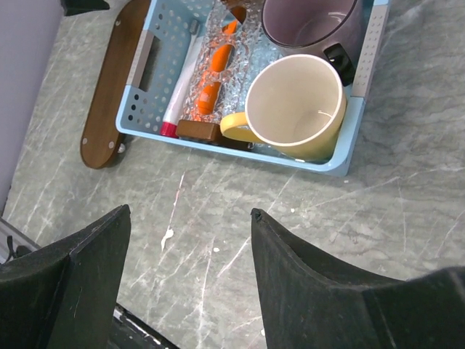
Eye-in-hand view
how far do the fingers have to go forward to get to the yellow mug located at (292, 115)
Approximately 182 mm
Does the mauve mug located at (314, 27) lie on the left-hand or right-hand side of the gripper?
Right
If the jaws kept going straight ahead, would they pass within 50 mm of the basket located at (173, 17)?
No
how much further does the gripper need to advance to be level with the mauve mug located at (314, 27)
Approximately 276 mm
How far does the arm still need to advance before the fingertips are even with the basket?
Approximately 379 mm
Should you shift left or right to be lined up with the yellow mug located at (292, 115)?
Right
